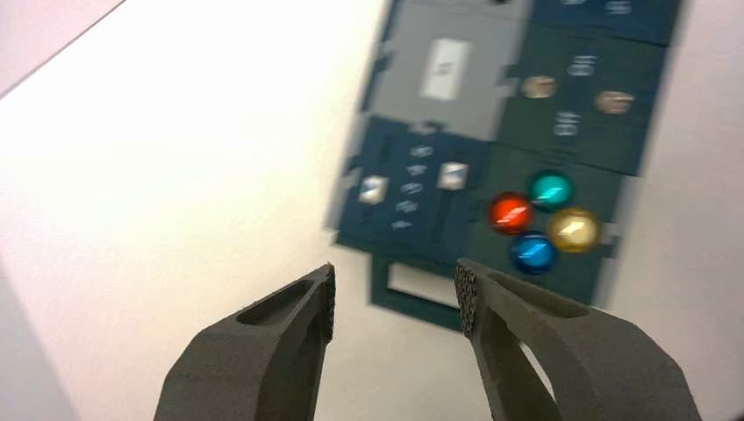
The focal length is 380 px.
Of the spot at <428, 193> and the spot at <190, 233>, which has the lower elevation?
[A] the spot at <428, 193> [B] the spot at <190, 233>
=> B
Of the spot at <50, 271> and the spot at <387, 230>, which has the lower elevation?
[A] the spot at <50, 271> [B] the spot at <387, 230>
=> A
